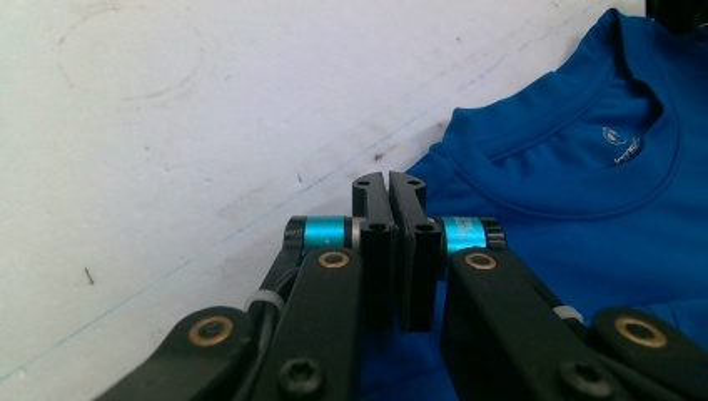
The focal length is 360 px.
Of the two, the point at (451, 89) and the blue T-shirt at (586, 208), the farther is the point at (451, 89).
The camera is separated from the point at (273, 131) by one hundred thirty-two millimetres.
Seen from the camera, of the point at (69, 340) and the point at (707, 184) the further one is the point at (707, 184).
Measured from the camera, the farther of the point at (505, 273) and the point at (591, 194) is the point at (591, 194).
The point at (279, 157) sits one hundred twenty-seven millimetres from the camera.
